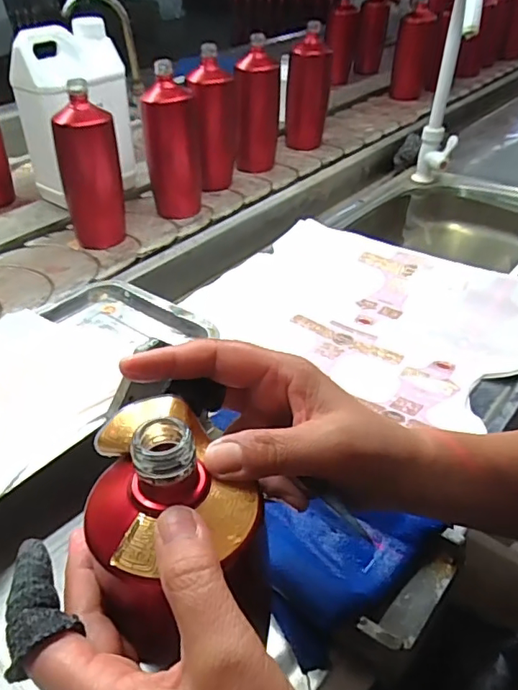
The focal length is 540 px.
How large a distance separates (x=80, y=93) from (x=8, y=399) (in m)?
0.424

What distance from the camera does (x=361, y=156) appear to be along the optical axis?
1.041 meters

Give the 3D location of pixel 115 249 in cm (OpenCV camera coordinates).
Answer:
(-20.8, -13.7, 77.5)

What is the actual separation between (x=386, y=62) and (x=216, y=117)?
3.859 feet

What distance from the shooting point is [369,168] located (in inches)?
42.37

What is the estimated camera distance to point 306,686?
313 millimetres

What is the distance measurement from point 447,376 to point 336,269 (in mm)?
230

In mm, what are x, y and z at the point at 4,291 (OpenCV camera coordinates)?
(-332, -69, 684)

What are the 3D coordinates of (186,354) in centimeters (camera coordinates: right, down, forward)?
(-3.5, 0.5, 25.4)

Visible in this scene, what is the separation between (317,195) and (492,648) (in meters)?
0.746

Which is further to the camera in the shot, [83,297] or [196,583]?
[83,297]

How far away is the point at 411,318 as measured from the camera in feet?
2.104

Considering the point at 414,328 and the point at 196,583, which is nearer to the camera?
the point at 196,583

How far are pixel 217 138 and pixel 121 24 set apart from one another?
2.191ft

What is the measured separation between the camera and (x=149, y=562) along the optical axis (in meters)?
0.201

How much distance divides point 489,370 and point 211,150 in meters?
0.604

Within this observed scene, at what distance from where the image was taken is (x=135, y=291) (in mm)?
599

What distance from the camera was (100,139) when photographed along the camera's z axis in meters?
0.707

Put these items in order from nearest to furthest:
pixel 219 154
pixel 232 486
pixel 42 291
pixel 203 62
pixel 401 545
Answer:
pixel 232 486
pixel 401 545
pixel 42 291
pixel 203 62
pixel 219 154

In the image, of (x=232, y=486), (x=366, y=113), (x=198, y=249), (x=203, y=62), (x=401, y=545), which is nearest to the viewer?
(x=232, y=486)

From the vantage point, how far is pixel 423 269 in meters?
0.706

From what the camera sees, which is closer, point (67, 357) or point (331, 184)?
point (67, 357)

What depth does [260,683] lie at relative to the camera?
16.5 cm
